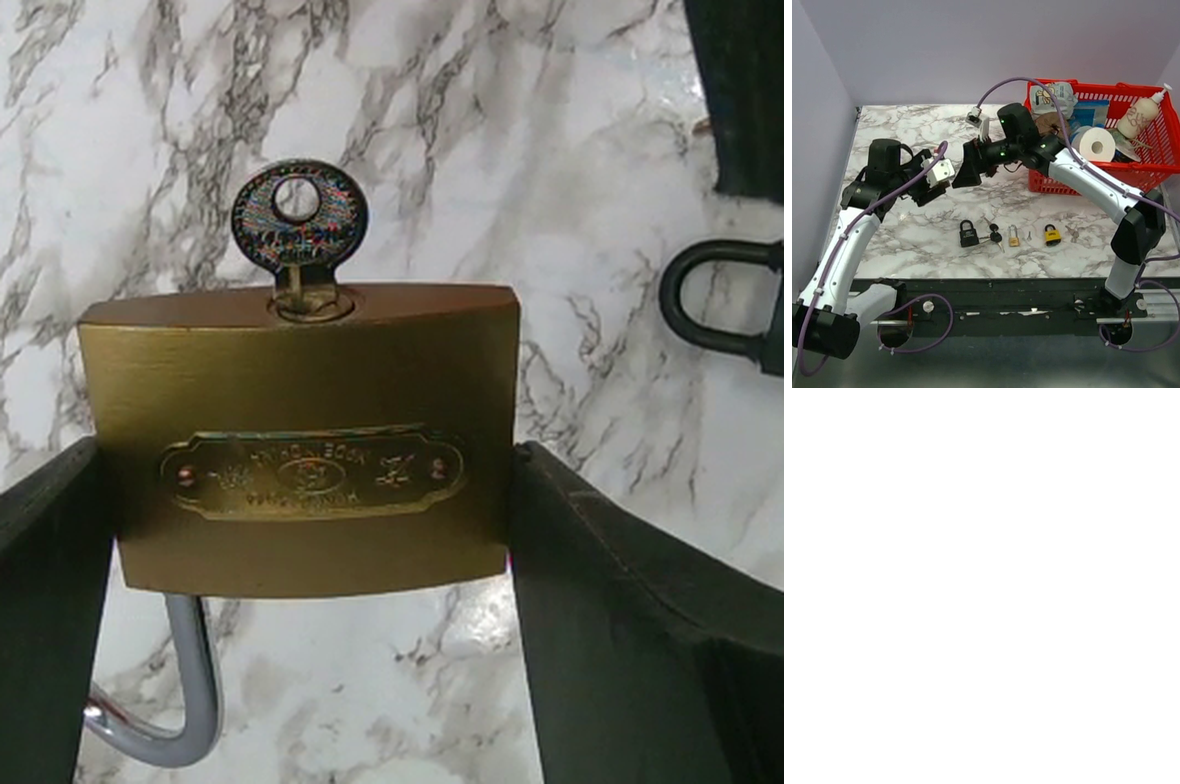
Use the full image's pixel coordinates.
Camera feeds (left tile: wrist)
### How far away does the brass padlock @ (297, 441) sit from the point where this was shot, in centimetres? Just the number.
13.0

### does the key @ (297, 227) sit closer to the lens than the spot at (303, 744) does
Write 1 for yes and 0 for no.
1

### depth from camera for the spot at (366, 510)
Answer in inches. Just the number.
5.4

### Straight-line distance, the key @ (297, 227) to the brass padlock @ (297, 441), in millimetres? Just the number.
32

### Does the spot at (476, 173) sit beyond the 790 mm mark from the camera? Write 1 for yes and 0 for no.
0

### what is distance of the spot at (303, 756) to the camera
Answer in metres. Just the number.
0.395

